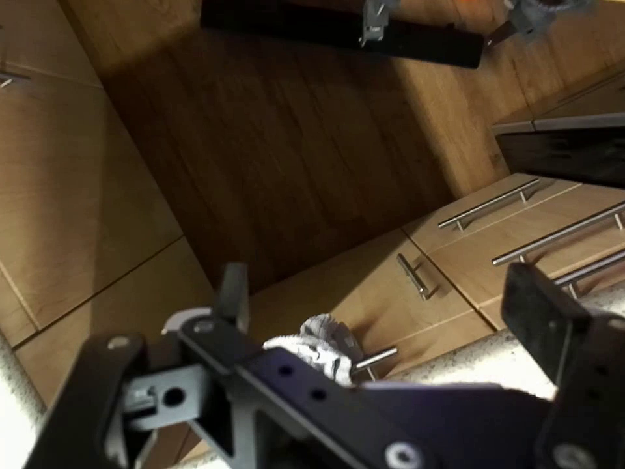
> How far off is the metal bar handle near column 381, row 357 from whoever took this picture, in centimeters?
56.4 centimeters
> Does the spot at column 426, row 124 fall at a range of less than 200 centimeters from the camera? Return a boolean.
true
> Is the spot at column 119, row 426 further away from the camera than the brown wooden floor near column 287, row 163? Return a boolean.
false
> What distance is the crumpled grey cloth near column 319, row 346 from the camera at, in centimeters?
55.8 centimeters
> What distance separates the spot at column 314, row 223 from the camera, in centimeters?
124.8 centimeters
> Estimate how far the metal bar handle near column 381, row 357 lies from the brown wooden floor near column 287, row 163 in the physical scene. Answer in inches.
29.5 inches
